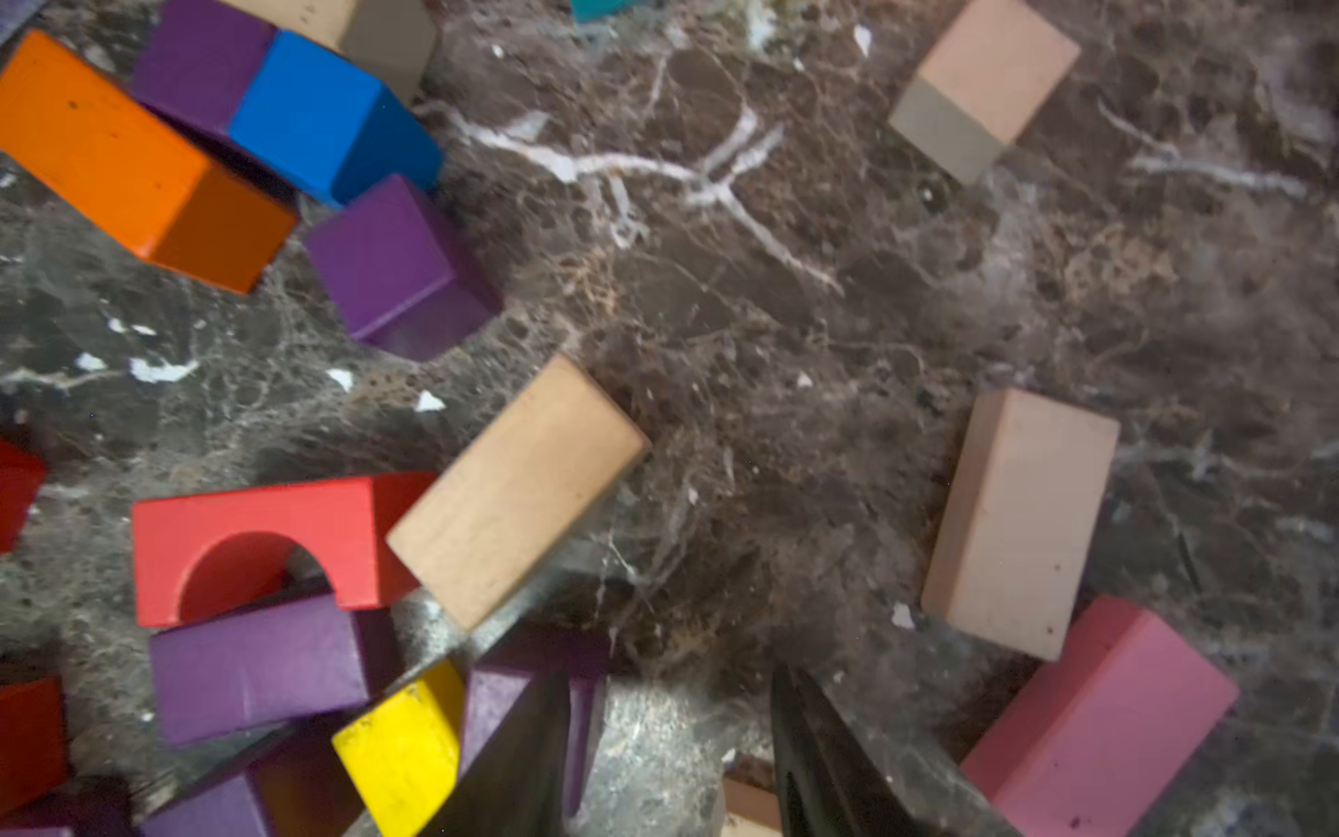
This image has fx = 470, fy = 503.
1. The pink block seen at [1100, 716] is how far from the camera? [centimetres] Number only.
11.6
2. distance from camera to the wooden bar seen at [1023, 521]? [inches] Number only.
4.7
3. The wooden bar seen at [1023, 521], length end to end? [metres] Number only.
0.059
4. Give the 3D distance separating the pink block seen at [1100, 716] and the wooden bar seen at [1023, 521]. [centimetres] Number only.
4.8
